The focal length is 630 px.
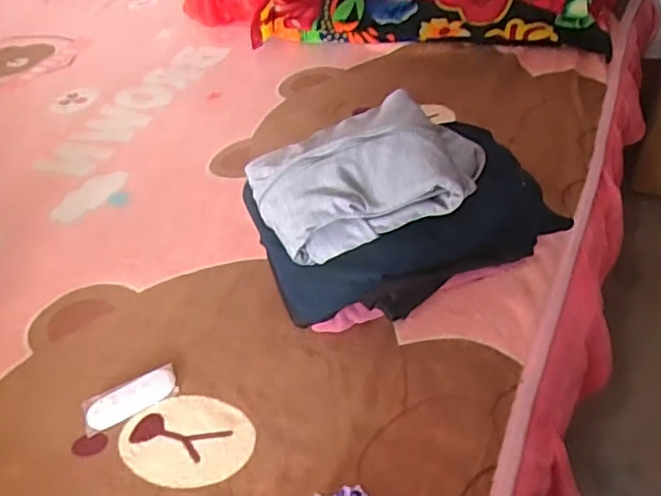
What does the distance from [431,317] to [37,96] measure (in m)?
0.952

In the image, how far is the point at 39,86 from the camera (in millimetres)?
1282

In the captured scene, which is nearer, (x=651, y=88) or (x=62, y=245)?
(x=62, y=245)

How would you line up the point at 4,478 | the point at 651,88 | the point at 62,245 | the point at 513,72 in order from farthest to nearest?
the point at 651,88
the point at 513,72
the point at 62,245
the point at 4,478

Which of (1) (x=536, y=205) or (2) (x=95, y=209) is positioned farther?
(2) (x=95, y=209)

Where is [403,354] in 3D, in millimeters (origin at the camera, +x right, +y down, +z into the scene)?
(78, 113, 663)

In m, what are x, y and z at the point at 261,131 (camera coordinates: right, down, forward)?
(-0.115, -0.195, 1.063)

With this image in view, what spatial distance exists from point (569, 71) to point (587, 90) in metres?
0.055

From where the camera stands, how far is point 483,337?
670 mm

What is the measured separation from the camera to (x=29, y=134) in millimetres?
1146

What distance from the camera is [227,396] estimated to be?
0.671 m

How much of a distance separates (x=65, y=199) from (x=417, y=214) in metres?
0.617

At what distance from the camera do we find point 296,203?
63.7 centimetres

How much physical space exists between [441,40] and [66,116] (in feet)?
2.306

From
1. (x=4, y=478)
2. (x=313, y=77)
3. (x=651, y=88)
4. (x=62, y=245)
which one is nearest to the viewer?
(x=4, y=478)

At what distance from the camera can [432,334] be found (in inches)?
26.62

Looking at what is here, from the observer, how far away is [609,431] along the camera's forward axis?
0.977 m

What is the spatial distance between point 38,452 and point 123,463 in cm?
10.0

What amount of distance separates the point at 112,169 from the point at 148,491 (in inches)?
23.36

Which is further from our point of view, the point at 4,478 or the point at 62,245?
the point at 62,245

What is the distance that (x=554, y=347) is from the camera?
2.272 feet

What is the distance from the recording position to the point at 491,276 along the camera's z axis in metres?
0.731

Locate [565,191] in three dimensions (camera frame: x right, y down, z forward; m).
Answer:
(0.316, -0.075, 0.831)
